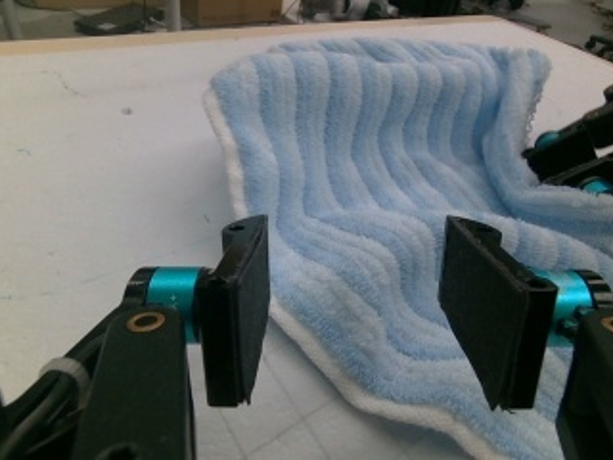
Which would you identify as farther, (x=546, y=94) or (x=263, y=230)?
(x=546, y=94)

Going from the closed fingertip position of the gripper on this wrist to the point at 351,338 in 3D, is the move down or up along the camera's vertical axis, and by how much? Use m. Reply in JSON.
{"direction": "down", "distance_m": 0.026}

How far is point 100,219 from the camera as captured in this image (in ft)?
0.570

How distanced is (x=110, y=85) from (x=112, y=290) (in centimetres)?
16.5

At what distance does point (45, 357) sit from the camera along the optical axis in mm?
127

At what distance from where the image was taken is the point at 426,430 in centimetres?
12.5

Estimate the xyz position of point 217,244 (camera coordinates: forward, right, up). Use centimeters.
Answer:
(17.3, -3.7, -0.6)

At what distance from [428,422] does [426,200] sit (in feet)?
0.371

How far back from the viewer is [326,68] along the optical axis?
187mm

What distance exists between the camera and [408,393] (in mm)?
126

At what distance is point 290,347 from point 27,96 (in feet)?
0.704

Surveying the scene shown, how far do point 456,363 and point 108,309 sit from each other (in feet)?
0.383

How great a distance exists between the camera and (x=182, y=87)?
27.2cm

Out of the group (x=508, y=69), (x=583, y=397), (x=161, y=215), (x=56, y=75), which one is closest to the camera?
(x=583, y=397)

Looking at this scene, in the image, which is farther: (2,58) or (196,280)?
(2,58)

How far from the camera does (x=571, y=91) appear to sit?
380mm

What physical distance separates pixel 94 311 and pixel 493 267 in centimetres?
12.6

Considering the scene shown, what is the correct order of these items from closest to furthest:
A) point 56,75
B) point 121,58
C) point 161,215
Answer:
point 161,215
point 56,75
point 121,58

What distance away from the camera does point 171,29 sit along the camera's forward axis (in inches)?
70.57

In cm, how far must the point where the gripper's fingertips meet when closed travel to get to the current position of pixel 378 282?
3.7

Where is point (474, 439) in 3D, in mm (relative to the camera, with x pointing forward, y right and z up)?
(107, 44, -55)

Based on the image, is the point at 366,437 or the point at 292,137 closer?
the point at 366,437

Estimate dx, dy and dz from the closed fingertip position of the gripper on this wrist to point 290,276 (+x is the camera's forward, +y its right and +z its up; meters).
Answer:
(0.035, -0.018, -0.009)

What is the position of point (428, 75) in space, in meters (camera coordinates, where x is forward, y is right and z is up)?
(0.210, 0.062, 0.079)

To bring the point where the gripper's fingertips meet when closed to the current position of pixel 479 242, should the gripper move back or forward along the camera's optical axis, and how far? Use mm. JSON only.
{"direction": "back", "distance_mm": 25}

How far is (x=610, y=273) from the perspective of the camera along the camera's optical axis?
0.171m

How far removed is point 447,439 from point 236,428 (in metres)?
0.061
